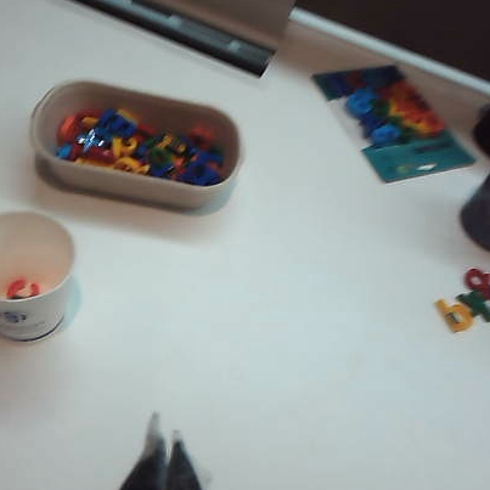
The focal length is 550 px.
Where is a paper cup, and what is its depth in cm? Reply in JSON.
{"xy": [13, 246], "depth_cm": 40.5}
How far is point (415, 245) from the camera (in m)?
0.548
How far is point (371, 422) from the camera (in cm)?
43.0
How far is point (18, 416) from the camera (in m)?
0.385
